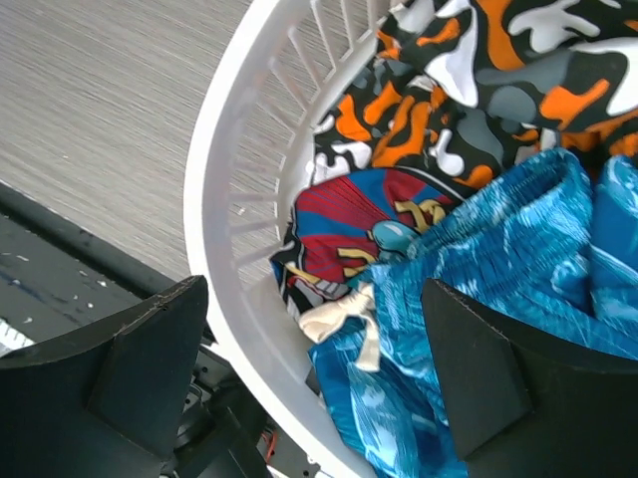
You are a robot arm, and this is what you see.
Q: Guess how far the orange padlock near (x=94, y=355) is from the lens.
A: No orange padlock visible.
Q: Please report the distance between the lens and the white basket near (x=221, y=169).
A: 232 millimetres.
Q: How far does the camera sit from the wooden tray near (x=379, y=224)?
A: Not found.
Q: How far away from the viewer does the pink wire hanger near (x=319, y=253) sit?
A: No pink wire hanger in this image.
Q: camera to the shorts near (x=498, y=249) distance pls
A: 235 millimetres.
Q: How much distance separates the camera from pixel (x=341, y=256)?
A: 292 millimetres.
